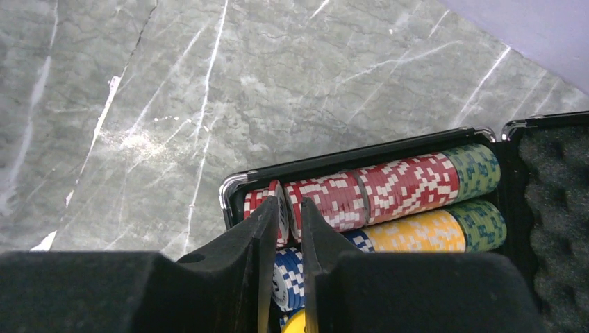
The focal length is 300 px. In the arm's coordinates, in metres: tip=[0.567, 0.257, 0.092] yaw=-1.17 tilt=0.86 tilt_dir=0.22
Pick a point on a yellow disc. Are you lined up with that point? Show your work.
Yellow disc: pixel (426, 232)
Spot straight below the gripper: (272, 187)
Gap right in the image ≈ 0.102 m
Gap up in the image ≈ -0.029 m
Image right, in the arm's axes = (cos(yaw), sin(yaw)) = (cos(-1.17), sin(-1.17)) = (0.390, -0.921)
Image up, in the arm's axes = (-sin(yaw), cos(yaw)) = (0.921, 0.390)
Move = gap right · image right + gap up · image up = 0.102 · (0.390, -0.921) + (-0.029) · (0.921, 0.390) = (0.013, -0.105) m
Target = tip + move = (0.567, 0.257) + (0.013, -0.105) = (0.580, 0.152) m
Distance to move = √(0.013² + (-0.105)²) = 0.106 m
Lined up (within 0.02 m)? 0.106 ≥ 0.02, so no
